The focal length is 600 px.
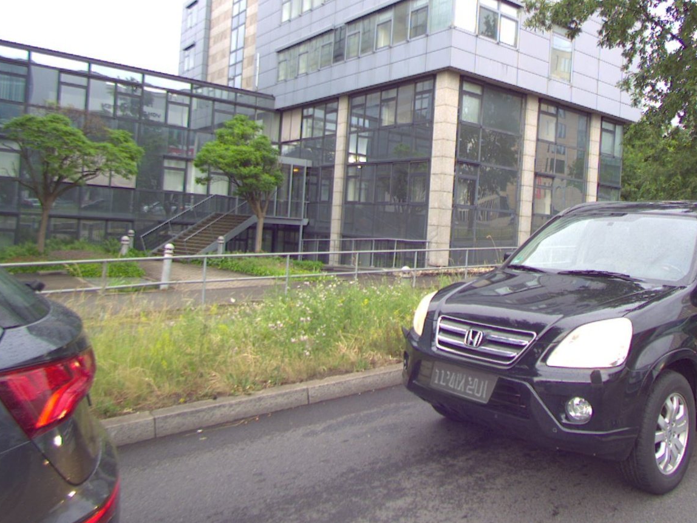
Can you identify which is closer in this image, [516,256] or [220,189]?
[516,256]

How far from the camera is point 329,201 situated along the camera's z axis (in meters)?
30.9

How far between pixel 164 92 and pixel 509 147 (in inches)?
717

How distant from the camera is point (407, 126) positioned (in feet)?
84.6

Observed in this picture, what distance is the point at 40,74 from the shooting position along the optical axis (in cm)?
2902

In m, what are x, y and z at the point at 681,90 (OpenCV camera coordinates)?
(7.13, -3.50, 12.13)

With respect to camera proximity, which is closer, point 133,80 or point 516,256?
point 516,256

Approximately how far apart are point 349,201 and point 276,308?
75.6 ft

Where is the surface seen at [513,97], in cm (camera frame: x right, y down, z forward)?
(729, -694, 2569)

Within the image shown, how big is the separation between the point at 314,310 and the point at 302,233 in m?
25.9

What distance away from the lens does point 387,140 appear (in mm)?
26969

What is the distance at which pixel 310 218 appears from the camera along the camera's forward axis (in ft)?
107

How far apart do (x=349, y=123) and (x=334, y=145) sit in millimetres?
1629

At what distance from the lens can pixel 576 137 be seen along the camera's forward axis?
92.7ft

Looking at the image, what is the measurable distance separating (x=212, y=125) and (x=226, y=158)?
9.10 metres

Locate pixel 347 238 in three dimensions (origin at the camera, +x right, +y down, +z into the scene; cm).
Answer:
(-1, -97, 2585)

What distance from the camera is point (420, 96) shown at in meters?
28.5

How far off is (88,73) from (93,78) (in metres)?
0.53

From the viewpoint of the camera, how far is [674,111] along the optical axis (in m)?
12.0

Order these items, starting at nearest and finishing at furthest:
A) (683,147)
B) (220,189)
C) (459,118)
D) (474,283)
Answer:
(474,283), (683,147), (459,118), (220,189)

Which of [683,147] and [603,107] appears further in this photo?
[603,107]

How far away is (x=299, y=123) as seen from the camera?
33785 mm

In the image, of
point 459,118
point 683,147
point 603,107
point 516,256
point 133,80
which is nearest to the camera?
point 516,256
